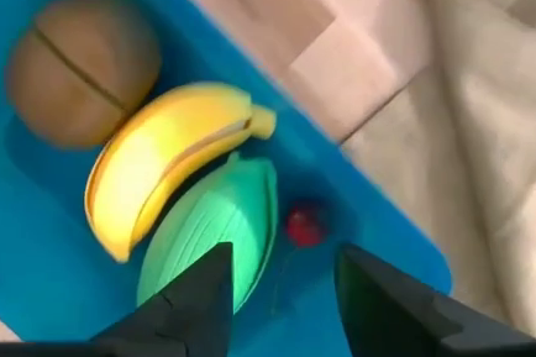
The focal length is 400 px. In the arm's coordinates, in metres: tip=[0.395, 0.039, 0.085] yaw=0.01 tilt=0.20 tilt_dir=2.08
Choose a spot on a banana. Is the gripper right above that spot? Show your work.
Banana: pixel (198, 121)
Where the gripper would land: (290, 196)
Gap right in the picture ≈ -0.037 m
Gap up in the picture ≈ 0.035 m
Picture right, in the arm's axes = (cos(yaw), sin(yaw)) = (cos(0.01), sin(0.01)) = (1.000, 0.010)
Picture up, in the arm's axes = (-sin(yaw), cos(yaw)) = (-0.010, 1.000)
Move = gap right × picture right + gap up × picture up = -0.037 × (1.000, 0.010) + 0.035 × (-0.010, 1.000) = (-0.037, 0.035) m
Target = tip + move = (0.395, 0.039) + (-0.037, 0.035) = (0.358, 0.074) m
Length of the move = √((-0.037)² + 0.035²) = 0.051 m
Lined up (within 0.02 m)? 0.051 ≥ 0.02, so no
